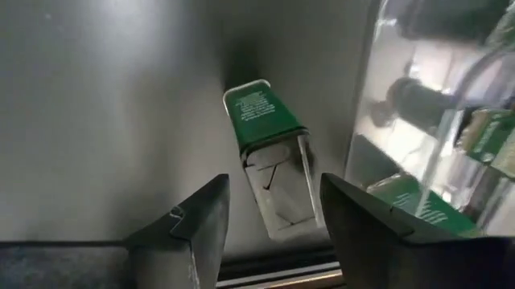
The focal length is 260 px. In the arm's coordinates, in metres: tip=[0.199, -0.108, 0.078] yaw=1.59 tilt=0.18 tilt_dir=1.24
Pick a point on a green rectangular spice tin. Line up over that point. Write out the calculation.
Green rectangular spice tin: pixel (264, 120)
Going straight down, the gripper lands at: (277, 178)
Gap right in the image ≈ -0.003 m
Gap up in the image ≈ 0.021 m
Image right, in the arm's axes = (cos(yaw), sin(yaw)) = (cos(1.59), sin(1.59)) = (-0.019, 1.000)
Image up, in the arm's axes = (-sin(yaw), cos(yaw)) = (-1.000, -0.019)
Move = gap right * image right + gap up * image up = -0.003 * (-0.019, 1.000) + 0.021 * (-1.000, -0.019) = (-0.021, -0.003) m
New position = tip + move = (0.199, -0.108) + (-0.021, -0.003) = (0.178, -0.111) m
Distance to move = sqrt((-0.021)^2 + (-0.003)^2) = 0.021 m
Lined up already (within 0.02 m)? 0.021 >= 0.02, so no
